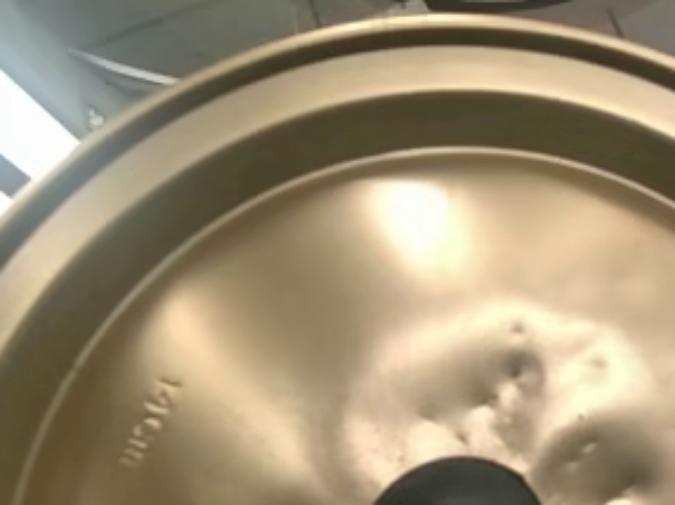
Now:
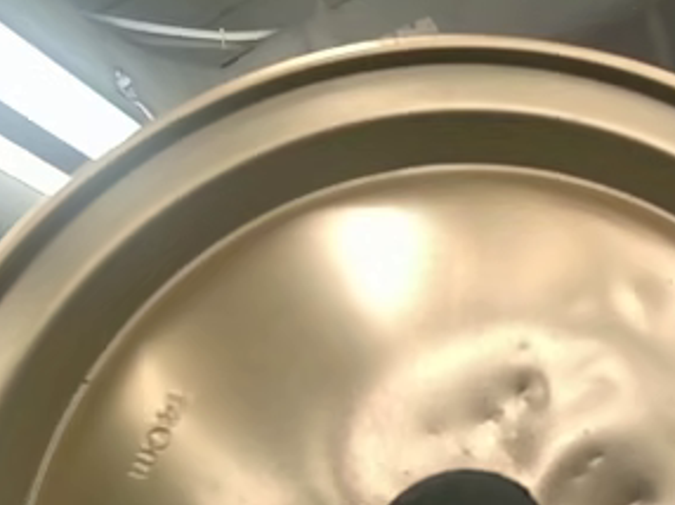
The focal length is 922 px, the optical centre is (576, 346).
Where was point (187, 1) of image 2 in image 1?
[173, 51]
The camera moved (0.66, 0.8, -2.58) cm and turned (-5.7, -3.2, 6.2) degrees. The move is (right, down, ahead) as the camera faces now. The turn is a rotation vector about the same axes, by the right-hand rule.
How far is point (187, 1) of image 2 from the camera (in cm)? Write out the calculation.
Same point in image 1: (173, 51)
Lens distortion: small
With the camera's turn undone = (173, 51) rotated by (5.7, 3.2, -6.2) degrees = (186, -1)
Parallax in y = -1 - 1 = -2 px, too small to triangulate
Depth by eye ~ 223.9 cm
